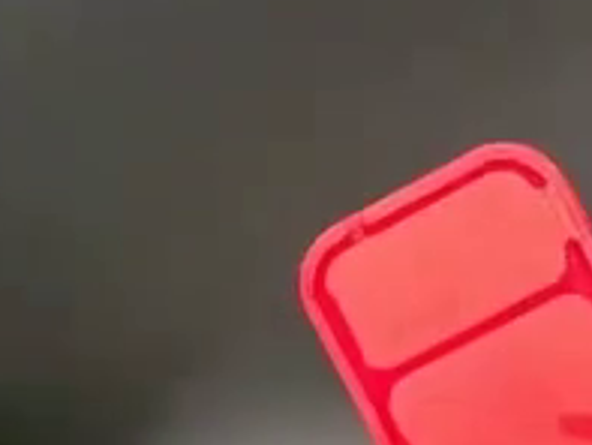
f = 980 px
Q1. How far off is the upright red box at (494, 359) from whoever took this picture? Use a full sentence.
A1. The estimated depth of the upright red box at (494, 359) from the camera is 15.4 centimeters.

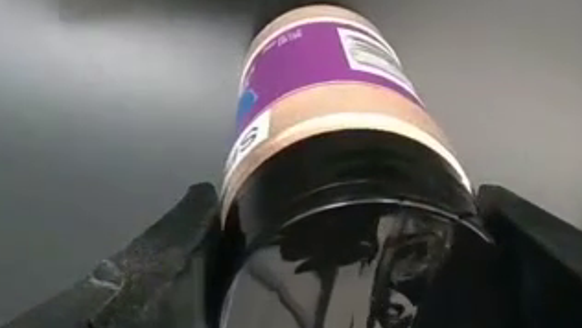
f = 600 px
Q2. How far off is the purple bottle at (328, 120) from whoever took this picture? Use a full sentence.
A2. The estimated depth of the purple bottle at (328, 120) from the camera is 10.0 centimeters.

